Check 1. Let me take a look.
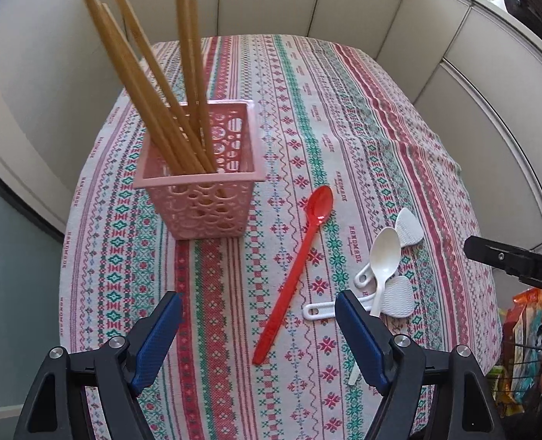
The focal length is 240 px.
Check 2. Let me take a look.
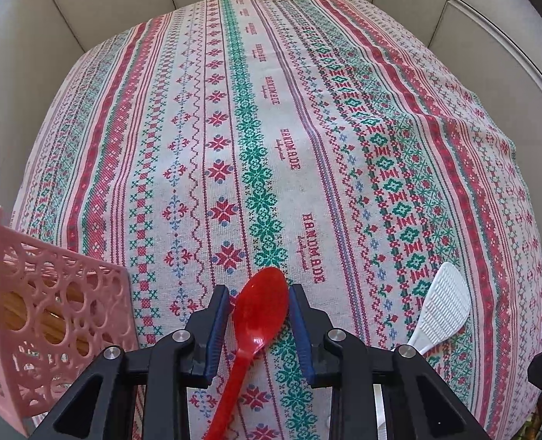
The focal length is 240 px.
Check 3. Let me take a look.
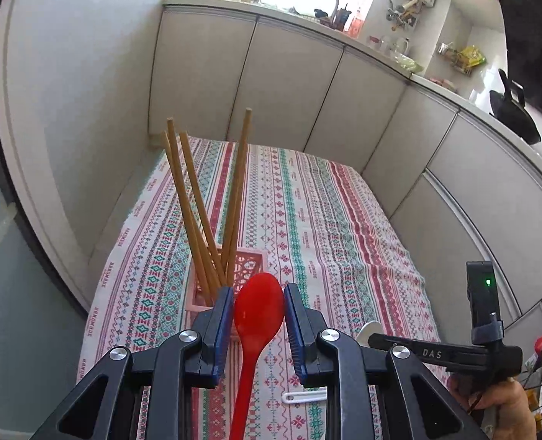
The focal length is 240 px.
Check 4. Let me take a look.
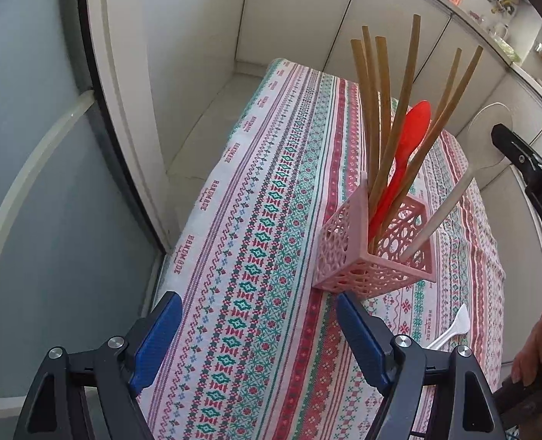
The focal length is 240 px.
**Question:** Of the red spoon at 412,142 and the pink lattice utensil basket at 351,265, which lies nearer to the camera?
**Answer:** red spoon

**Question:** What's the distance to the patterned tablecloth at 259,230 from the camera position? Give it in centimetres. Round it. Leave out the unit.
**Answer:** 25

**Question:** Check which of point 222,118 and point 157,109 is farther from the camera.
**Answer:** point 222,118

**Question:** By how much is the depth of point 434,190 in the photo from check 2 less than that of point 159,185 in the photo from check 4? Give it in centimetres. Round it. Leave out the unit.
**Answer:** 18

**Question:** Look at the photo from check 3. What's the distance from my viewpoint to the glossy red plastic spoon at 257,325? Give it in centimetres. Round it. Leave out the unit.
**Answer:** 11

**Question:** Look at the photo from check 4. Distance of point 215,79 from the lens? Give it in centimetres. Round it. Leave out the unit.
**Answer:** 77

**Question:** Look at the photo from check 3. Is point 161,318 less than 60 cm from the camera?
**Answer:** yes

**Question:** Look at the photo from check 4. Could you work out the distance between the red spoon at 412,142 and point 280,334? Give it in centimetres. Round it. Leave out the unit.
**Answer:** 19

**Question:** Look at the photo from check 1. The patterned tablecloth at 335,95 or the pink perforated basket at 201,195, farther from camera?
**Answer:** patterned tablecloth

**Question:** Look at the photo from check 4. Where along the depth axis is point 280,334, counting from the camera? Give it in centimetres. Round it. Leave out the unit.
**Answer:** 20

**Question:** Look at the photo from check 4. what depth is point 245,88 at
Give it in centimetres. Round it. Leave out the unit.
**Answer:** 94

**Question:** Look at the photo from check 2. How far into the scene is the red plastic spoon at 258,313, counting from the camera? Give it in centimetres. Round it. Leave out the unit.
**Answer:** 12

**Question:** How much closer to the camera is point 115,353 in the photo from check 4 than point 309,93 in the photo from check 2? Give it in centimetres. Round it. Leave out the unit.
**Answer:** 13

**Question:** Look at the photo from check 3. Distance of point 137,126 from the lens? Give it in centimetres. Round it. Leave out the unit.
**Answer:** 85

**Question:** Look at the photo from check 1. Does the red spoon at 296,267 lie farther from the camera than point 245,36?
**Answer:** no

